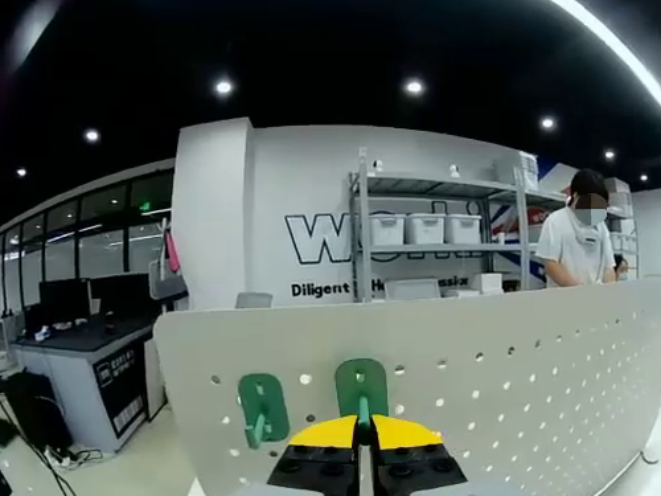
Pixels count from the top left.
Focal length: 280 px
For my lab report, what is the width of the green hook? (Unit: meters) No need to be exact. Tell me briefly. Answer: Maybe 0.02 meters.
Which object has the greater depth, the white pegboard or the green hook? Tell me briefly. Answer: The white pegboard, it's more distant.
